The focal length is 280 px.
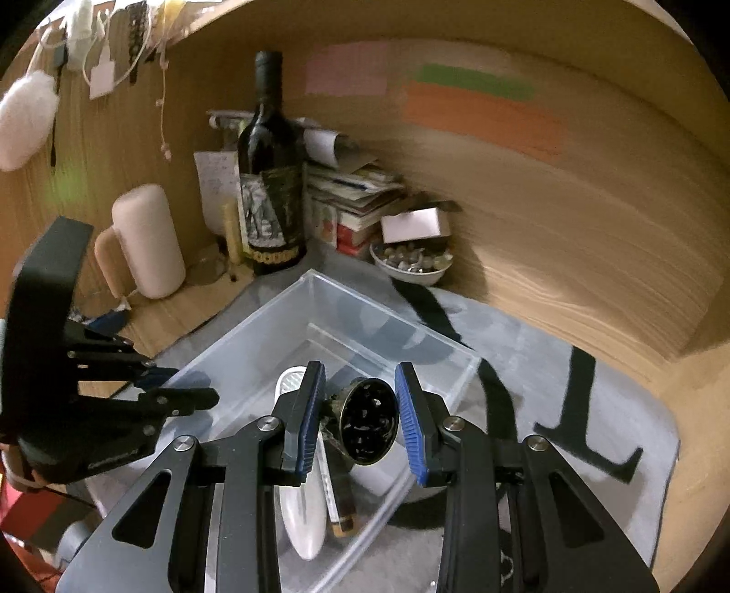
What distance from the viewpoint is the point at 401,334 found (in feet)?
0.734

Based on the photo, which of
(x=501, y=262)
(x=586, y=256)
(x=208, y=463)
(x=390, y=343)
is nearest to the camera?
(x=208, y=463)

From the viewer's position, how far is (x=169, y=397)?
0.142m

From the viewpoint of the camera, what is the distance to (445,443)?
72 millimetres

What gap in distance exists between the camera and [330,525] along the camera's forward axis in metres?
0.151

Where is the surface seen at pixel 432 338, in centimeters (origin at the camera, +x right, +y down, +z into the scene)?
(5.6, 2.7, 20.5)

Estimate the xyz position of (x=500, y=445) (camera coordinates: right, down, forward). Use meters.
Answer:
(0.042, 0.043, 0.068)

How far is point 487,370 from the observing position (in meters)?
0.270

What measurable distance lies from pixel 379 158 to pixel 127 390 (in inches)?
17.68

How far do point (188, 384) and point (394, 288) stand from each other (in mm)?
247

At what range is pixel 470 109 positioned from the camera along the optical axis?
266 millimetres

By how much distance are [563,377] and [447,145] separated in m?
0.322

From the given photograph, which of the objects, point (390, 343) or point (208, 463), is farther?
point (390, 343)

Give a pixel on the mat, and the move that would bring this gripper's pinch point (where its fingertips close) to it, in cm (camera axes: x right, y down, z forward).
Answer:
(593,365), offset (30.2, 4.5, 13.1)

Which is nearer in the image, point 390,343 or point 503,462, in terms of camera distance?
point 503,462

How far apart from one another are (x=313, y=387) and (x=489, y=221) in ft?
1.101

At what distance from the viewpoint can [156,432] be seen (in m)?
0.115

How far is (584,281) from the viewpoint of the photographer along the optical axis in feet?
0.939

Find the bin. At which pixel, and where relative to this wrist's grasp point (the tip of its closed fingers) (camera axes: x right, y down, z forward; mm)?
(256,338), offset (-84, -7, 89)
